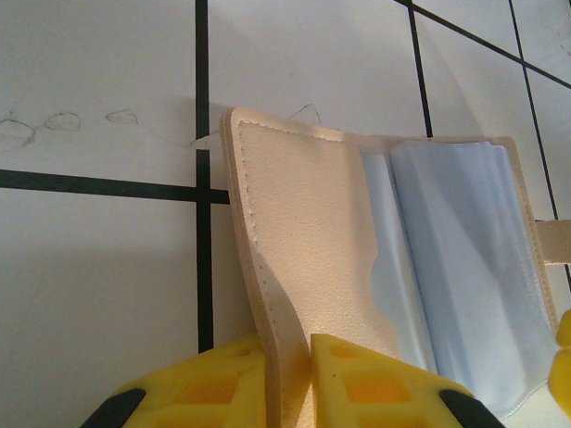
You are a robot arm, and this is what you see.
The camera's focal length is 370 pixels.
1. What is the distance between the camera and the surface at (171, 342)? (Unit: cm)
8.6 centimetres
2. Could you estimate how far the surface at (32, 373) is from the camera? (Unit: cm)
7.1 centimetres
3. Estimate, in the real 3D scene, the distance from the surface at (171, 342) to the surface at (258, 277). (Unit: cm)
2.6 centimetres
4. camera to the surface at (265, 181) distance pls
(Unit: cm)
9.5 centimetres
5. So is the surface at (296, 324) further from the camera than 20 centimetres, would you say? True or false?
False
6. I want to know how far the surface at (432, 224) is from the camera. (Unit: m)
0.130 metres
